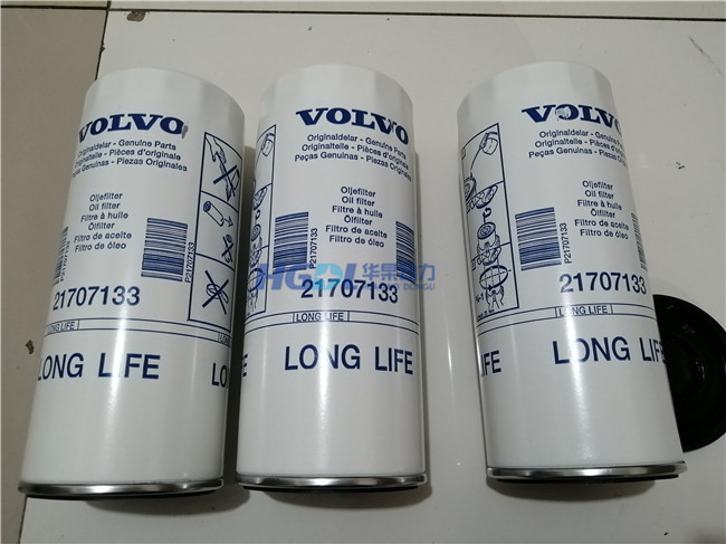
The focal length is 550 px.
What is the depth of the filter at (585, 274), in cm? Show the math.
Opposite edges: (549, 63), (586, 479)
True size ≈ 27.9 cm
Apparent size = √((586 - 549)² + (479 - 63)²) = 418 px
Depth = focal length · true size / apparent size = 550 · 27.9 / 418 = 36.7 cm
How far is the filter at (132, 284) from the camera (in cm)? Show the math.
Opposite edges: (150, 69), (119, 496)
True size ≈ 28.1 cm
Apparent size = √((150 - 119)² + (496 - 69)²) = 428 px
Depth = focal length · true size / apparent size = 550 · 28.1 / 428 = 36.1 cm
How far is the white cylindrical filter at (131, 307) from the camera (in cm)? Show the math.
Opposite edges: (151, 67), (120, 497)
True size ≈ 28.3 cm
Apparent size = √((151 - 120)² + (497 - 67)²) = 431 px
Depth = focal length · true size / apparent size = 550 · 28.3 / 431 = 36.1 cm
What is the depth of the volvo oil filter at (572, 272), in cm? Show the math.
Opposite edges: (547, 61), (585, 480)
True size ≈ 28.1 cm
Apparent size = √((585 - 547)² + (480 - 61)²) = 421 px
Depth = focal length · true size / apparent size = 550 · 28.1 / 421 = 36.7 cm
